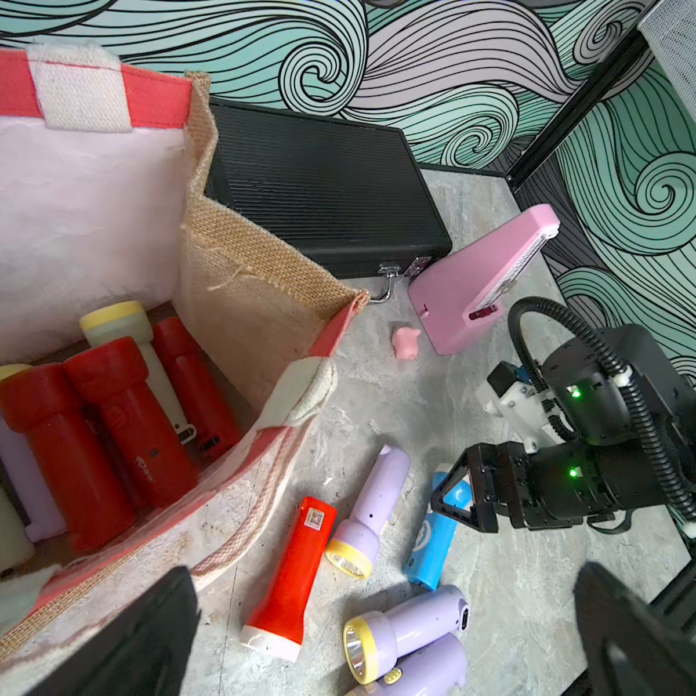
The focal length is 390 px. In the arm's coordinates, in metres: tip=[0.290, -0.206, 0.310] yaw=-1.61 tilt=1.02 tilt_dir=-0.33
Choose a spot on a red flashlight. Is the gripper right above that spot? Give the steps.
Red flashlight: pixel (37, 397)
Spot straight below the gripper: (234, 575)
Gap right in the picture ≈ -0.152 m
Gap up in the picture ≈ 0.098 m
Picture right, in the arm's axes = (cos(yaw), sin(yaw)) = (cos(-1.61), sin(-1.61)) = (-0.039, -0.999)
Picture up, in the arm's axes = (-sin(yaw), cos(yaw)) = (0.999, -0.039)
Move = gap right * picture right + gap up * picture up = -0.152 * (-0.039, -0.999) + 0.098 * (0.999, -0.039) = (0.104, 0.148) m
New position = tip + move = (0.290, -0.206) + (0.104, 0.148) = (0.394, -0.058) m
Distance to move = sqrt(0.104^2 + 0.148^2) = 0.181 m
Lined up (within 0.02 m)? 0.181 >= 0.02, so no
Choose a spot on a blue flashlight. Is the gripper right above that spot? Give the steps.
Blue flashlight: pixel (424, 564)
Spot straight below the gripper: (234, 575)
Gap right in the picture ≈ 0.176 m
Gap up in the picture ≈ 0.010 m
Picture right, in the arm's axes = (cos(yaw), sin(yaw)) = (cos(-1.61), sin(-1.61)) = (-0.039, -0.999)
Picture up, in the arm's axes = (-sin(yaw), cos(yaw)) = (0.999, -0.039)
Move = gap right * picture right + gap up * picture up = 0.176 * (-0.039, -0.999) + 0.010 * (0.999, -0.039) = (0.003, -0.176) m
New position = tip + move = (0.290, -0.206) + (0.003, -0.176) = (0.293, -0.382) m
Distance to move = sqrt(0.003^2 + (-0.176)^2) = 0.176 m
Lined up (within 0.02 m)? 0.176 >= 0.02, so no
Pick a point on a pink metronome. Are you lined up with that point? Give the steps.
Pink metronome: pixel (455, 291)
Spot straight below the gripper: (234, 575)
Gap right in the picture ≈ 0.206 m
Gap up in the picture ≈ 0.299 m
Picture right, in the arm's axes = (cos(yaw), sin(yaw)) = (cos(-1.61), sin(-1.61)) = (-0.039, -0.999)
Picture up, in the arm's axes = (-sin(yaw), cos(yaw)) = (0.999, -0.039)
Move = gap right * picture right + gap up * picture up = 0.206 * (-0.039, -0.999) + 0.299 * (0.999, -0.039) = (0.291, -0.217) m
New position = tip + move = (0.290, -0.206) + (0.291, -0.217) = (0.581, -0.423) m
Distance to move = sqrt(0.291^2 + (-0.217)^2) = 0.363 m
Lined up (within 0.02 m)? 0.363 >= 0.02, so no
